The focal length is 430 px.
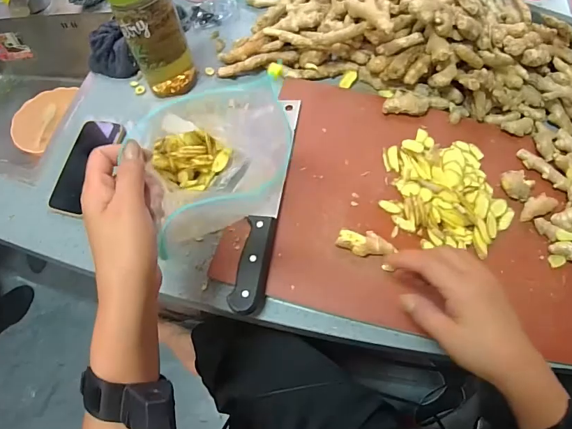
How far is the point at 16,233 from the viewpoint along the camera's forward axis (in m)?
0.526

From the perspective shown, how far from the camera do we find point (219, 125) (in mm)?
533

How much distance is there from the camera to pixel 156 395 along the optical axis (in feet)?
0.862

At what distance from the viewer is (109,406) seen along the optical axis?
0.925 ft

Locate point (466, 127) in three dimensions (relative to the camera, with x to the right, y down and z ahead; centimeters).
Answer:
(24.1, -11.4, 52.7)

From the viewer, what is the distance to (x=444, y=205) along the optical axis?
467 mm

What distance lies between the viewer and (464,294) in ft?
1.059

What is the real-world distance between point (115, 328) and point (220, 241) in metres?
0.211

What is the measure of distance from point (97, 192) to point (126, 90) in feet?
1.207

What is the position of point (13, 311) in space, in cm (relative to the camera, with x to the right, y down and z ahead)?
(-92.3, 33.7, 121.7)

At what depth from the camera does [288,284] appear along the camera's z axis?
1.516 ft

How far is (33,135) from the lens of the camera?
81.5 centimetres

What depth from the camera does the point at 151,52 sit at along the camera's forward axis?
1.678 ft

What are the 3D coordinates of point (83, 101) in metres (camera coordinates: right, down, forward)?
(-0.323, -0.178, 0.612)
